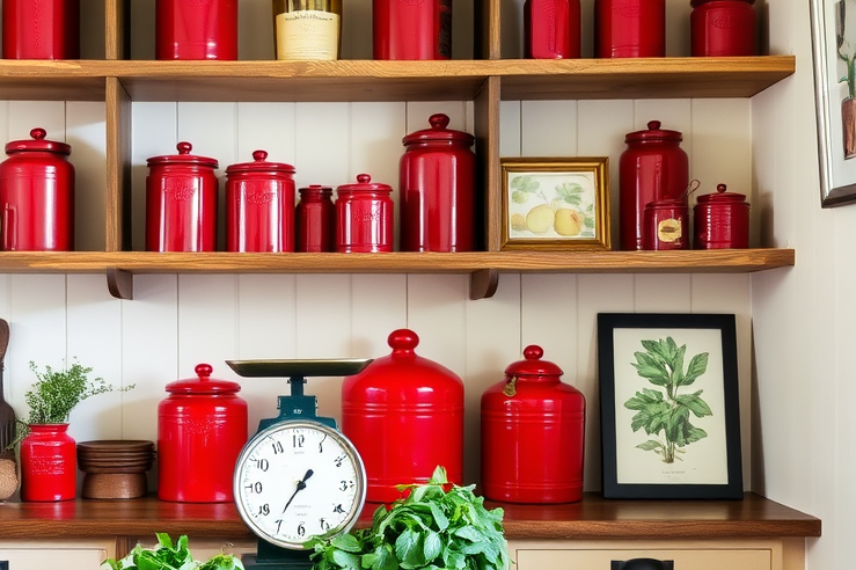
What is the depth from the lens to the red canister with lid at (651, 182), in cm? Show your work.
Opposite edges: (642, 129), (642, 248)
Physical size across the line of sight ≈ 27.7 cm
Size in pixels = 248 - 129 = 119 px
Focal length ≈ 1400 px
Distance = focal length * physical size / size in pixels = 1400 * 27.7 / 119 = 325.9 cm
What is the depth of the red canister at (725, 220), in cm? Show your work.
Opposite edges: (721, 183), (721, 248)
Physical size across the line of sight ≈ 15.1 cm
Size in pixels = 248 - 183 = 65 px
Distance = focal length * physical size / size in pixels = 1400 * 15.1 / 65 = 325.2 cm
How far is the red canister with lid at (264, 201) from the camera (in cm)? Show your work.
Opposite edges: (259, 150), (259, 252)
Physical size across the line of sight ≈ 23.3 cm
Size in pixels = 252 - 150 = 102 px
Distance = focal length * physical size / size in pixels = 1400 * 23.3 / 102 = 319.8 cm
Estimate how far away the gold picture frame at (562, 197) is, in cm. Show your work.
Opposite edges: (501, 203), (609, 203)
Physical size across the line of sight ≈ 25.5 cm
Size in pixels = 609 - 501 = 108 px
Distance = focal length * physical size / size in pixels = 1400 * 25.5 / 108 = 330.6 cm
